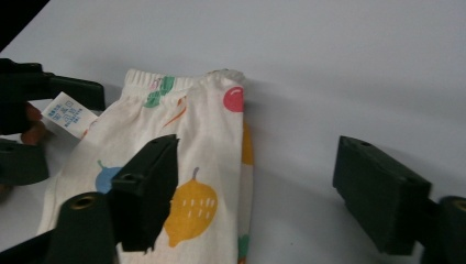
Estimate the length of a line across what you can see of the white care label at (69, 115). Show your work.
Physical size ≈ 2.0 cm
Endpoints: (62, 126), (78, 103)
Size in the image = √((78 - 62)² + (126 - 103)²) = 28 px
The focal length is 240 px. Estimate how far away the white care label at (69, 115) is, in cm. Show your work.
Distance = focal length · physical size / size in the image = 240 · 2.0 / 28 = 17.1 cm
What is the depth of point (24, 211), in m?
0.189
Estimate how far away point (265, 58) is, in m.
0.168
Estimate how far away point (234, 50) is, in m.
0.185
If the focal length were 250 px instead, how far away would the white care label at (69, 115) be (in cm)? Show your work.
Distance = focal length · physical size / size in the image = 250 · 2.0 / 28 = 17.9 cm
